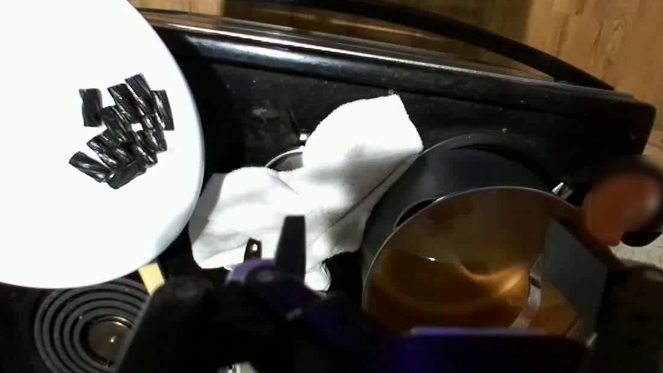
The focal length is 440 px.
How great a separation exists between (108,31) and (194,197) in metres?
0.173

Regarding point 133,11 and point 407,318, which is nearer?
point 133,11

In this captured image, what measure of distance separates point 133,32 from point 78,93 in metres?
0.153

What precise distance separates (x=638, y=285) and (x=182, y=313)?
0.110 meters

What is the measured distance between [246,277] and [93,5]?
1.128ft

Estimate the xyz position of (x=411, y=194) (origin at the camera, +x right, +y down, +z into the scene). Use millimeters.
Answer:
(72, 7, 399)

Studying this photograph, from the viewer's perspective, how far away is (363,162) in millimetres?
451

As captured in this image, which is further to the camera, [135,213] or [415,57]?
[415,57]

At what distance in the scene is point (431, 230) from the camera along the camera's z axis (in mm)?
436

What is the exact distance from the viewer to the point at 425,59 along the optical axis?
0.484 meters

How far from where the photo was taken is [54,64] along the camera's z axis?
1.427 feet

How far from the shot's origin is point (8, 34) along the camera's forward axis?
0.410 metres

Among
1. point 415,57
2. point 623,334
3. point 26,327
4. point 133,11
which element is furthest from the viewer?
point 26,327

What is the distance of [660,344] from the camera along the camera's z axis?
0.083 meters

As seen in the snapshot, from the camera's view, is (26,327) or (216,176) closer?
(216,176)

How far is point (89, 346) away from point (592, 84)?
2.320 feet

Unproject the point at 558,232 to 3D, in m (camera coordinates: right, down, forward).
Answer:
(0.076, 0.016, 0.148)

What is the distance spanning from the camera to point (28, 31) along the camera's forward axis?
1.352 ft

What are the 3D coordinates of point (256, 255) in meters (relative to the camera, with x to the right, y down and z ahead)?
(-0.081, 0.074, 0.480)

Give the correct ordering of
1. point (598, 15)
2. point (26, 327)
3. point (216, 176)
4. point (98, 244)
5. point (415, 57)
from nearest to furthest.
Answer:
point (98, 244)
point (216, 176)
point (415, 57)
point (26, 327)
point (598, 15)

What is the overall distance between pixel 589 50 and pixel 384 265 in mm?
1296

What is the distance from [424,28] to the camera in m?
0.526

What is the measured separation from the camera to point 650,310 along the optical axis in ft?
0.306
